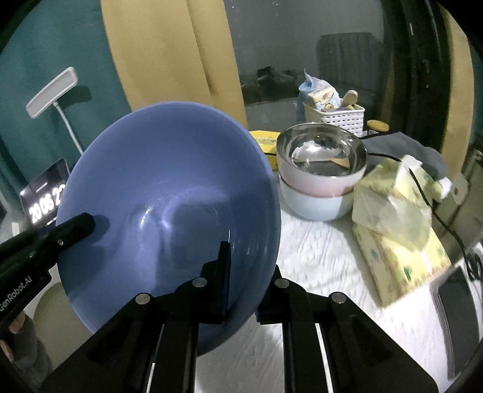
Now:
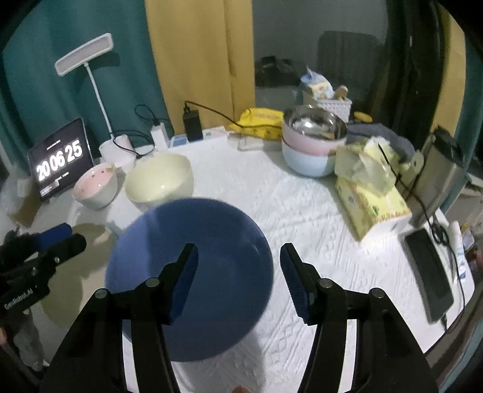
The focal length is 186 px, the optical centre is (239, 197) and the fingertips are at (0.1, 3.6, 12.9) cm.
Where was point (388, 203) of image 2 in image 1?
[424, 259]
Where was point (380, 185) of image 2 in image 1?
[415, 236]
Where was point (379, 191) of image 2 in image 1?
[412, 244]
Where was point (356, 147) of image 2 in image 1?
[383, 182]
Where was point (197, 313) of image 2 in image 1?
out of view
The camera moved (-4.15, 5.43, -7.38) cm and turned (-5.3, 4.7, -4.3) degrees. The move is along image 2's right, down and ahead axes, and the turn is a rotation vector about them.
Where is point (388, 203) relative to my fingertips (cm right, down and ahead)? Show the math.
Same point in image 1: (424, 259)
Lens distortion: too large to triangulate
Estimated depth ~ 20.2 cm
Right of the camera ~ 21.3 cm
Down from the camera ~ 0.9 cm
From the fingertips = (right, down, depth) - fingertips = (21.3, 0.9, 20.2) - (0.1, 3.6, 12.9) = (21.2, -2.7, 7.3) cm
Would closing now pinch that exact spot? no
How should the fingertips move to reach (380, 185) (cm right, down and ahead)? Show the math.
Same point in image 1: (415, 236)
Lens distortion: too large to triangulate
Estimated depth ~ 20.3 cm
Right of the camera ~ 19.6 cm
Down from the camera ~ -1.6 cm
From the fingertips = (right, down, depth) - fingertips = (19.6, -1.6, 20.3) - (0.1, 3.6, 12.9) = (19.5, -5.2, 7.4) cm
Would closing now pinch that exact spot? no
